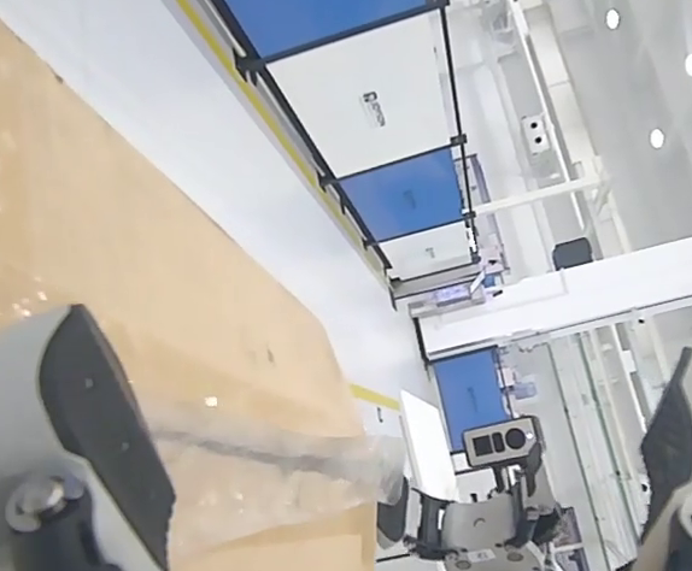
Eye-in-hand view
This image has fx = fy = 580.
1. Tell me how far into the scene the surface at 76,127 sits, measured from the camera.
192 mm
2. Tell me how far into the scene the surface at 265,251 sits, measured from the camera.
2903 mm
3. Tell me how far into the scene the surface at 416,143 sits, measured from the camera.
4019 mm
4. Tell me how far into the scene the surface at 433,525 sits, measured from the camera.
408 mm
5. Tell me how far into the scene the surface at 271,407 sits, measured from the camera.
269 mm
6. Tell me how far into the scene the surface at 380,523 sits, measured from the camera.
382 mm
